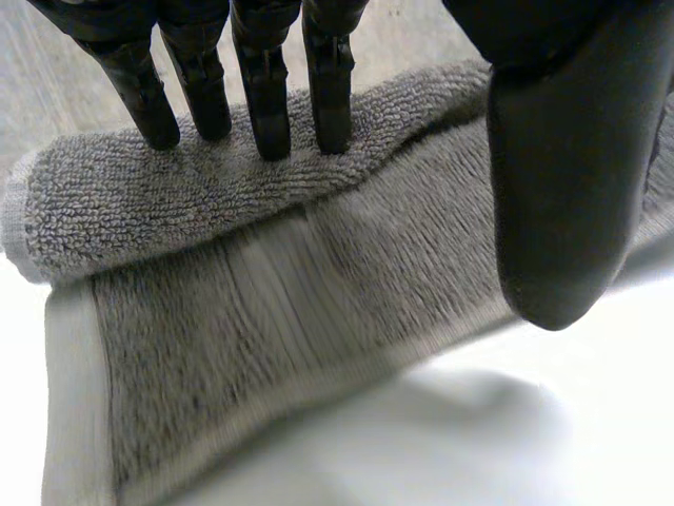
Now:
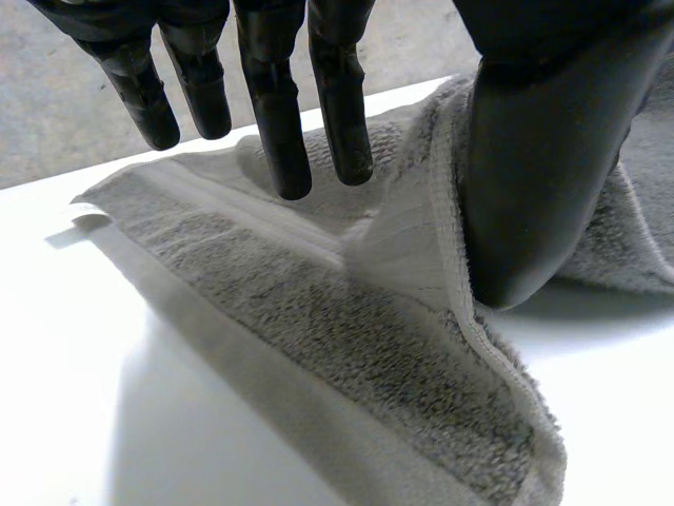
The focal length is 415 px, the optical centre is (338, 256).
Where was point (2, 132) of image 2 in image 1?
out of view
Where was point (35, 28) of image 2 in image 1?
out of view
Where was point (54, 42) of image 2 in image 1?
out of view
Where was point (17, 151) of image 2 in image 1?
out of view
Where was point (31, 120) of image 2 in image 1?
out of view
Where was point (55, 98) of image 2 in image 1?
out of view
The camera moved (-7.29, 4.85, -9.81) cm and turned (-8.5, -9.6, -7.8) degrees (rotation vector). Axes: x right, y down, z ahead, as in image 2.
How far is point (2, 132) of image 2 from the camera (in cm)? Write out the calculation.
Match in image 1: out of view, so can't triangulate
Depth ≈ 54.8 cm
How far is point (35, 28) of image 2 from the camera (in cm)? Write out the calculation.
Match in image 1: out of view, so can't triangulate
Depth ≈ 52.7 cm
